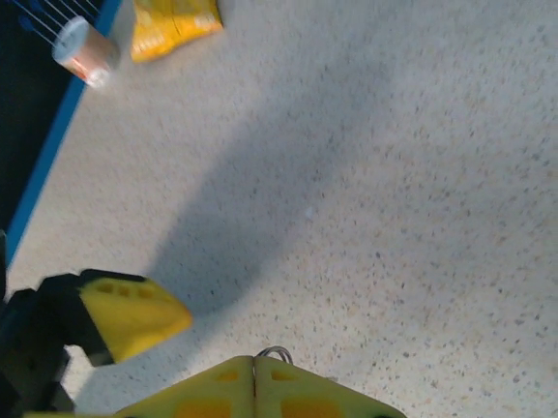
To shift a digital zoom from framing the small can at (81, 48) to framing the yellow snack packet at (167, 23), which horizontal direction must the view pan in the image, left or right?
Right.

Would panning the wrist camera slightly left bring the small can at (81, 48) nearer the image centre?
Yes.

